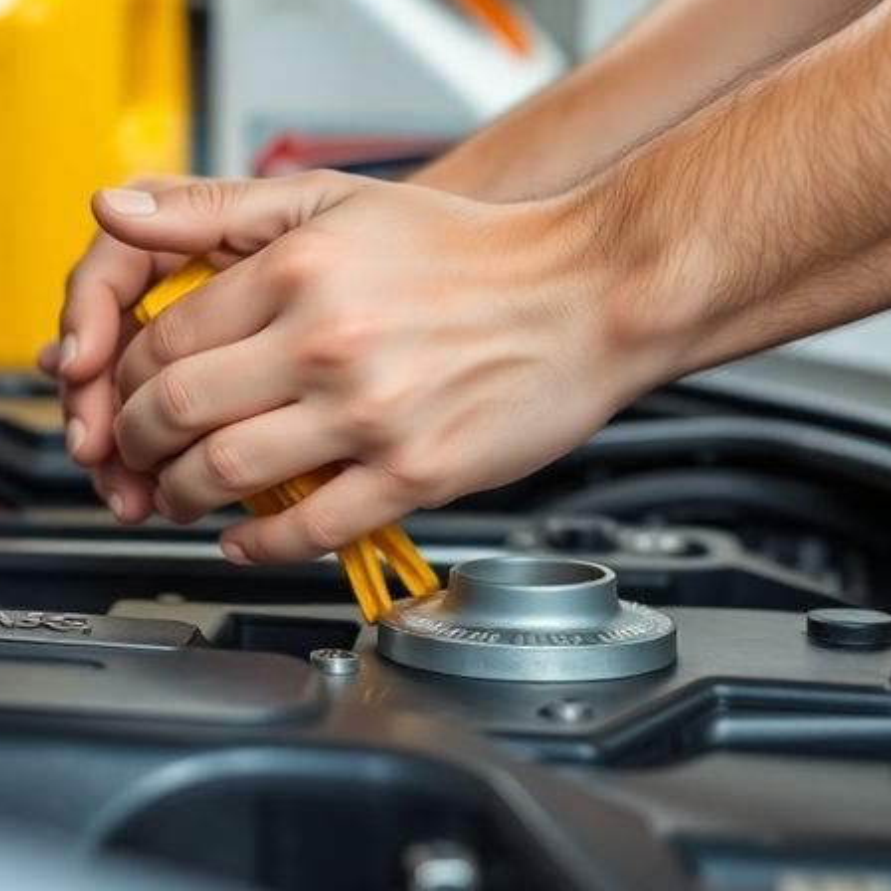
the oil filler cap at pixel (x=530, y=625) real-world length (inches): 3
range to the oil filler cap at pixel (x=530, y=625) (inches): 32
